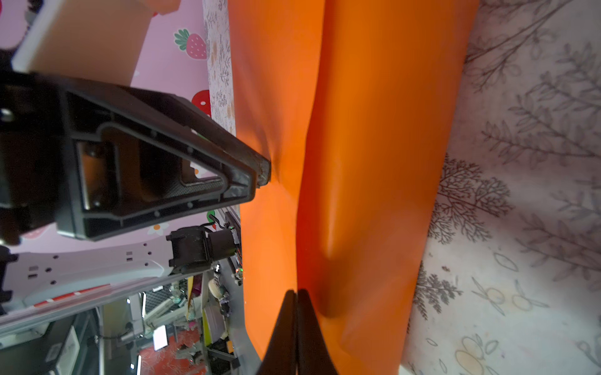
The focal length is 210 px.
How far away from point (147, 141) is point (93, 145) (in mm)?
22

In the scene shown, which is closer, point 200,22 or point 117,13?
point 117,13

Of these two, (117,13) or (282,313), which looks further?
(117,13)

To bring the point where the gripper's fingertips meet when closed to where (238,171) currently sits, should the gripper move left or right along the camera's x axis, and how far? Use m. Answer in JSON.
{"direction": "left", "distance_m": 0.026}

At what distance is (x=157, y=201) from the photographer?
104 mm

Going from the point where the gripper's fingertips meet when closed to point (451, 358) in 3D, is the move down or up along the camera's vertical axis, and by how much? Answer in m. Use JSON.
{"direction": "down", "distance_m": 0.046}

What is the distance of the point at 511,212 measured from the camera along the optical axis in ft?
0.306

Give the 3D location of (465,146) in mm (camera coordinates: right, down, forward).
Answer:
(84, -17, 105)

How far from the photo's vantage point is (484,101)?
0.317 ft

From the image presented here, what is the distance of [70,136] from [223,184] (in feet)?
0.196

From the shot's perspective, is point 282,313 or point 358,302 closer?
point 282,313

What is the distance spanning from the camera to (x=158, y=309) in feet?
3.857

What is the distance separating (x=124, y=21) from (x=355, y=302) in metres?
0.179

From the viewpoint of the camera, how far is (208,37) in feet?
1.774

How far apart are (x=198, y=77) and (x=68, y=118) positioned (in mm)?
676

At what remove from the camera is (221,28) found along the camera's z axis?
0.446 metres

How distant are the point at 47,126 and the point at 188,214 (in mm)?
62

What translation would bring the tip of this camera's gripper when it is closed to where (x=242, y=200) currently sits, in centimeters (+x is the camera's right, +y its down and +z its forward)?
(-2.6, -4.3, 0.8)

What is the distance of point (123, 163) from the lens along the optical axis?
0.320 ft

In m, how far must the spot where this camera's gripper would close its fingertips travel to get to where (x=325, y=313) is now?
0.018

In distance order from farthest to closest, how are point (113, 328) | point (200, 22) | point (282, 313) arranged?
point (113, 328) > point (200, 22) > point (282, 313)

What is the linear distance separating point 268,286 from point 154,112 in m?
0.122

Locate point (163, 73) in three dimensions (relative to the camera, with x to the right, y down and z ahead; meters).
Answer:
(-0.386, -0.297, 0.609)

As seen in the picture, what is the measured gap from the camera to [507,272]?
0.317 feet

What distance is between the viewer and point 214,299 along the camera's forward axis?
778 millimetres

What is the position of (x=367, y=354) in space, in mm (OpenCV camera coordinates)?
(40, 91, 119)

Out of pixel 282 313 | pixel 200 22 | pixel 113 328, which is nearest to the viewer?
pixel 282 313
